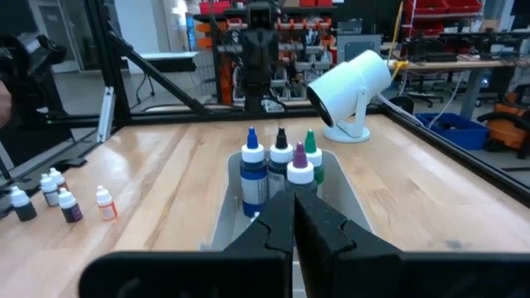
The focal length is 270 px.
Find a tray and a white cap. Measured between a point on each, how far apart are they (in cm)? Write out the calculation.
Tray: pixel (337, 190), depth ≈ 32.3 cm
White cap: pixel (19, 197), depth ≈ 35.7 cm
Gap across the image ≈ 41.6 cm
Depth gap = 35.7 - 32.3 = 3.4 cm
Total distance = √(gap across the image² + depth gap²) = √(41.6² + 3.4²) = 41.7 cm
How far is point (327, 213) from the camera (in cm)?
7.9
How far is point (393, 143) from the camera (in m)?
0.569
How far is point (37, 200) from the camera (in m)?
0.412
